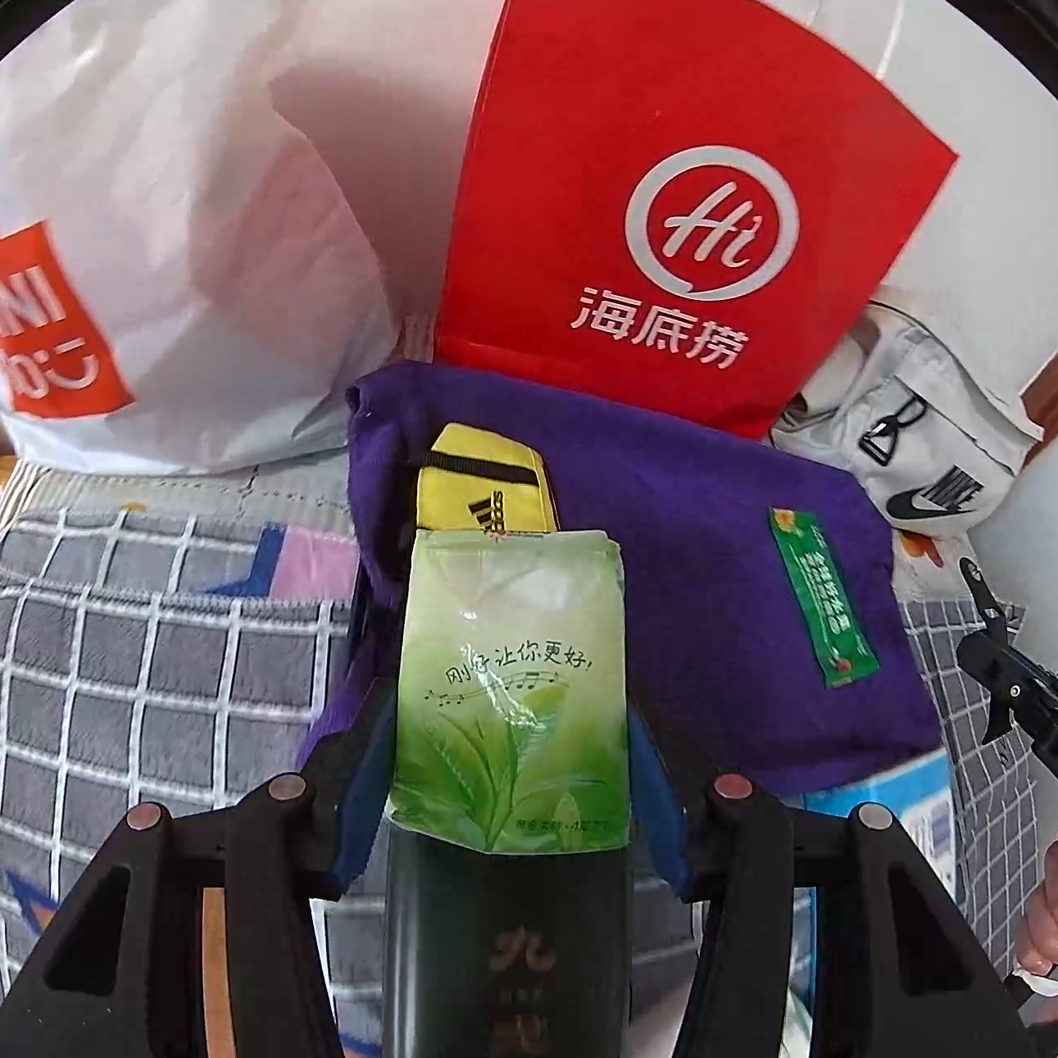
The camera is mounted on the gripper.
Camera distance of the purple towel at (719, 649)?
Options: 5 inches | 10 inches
10 inches
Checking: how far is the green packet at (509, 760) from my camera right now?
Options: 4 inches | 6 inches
4 inches
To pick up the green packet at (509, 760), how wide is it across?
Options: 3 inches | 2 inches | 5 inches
2 inches
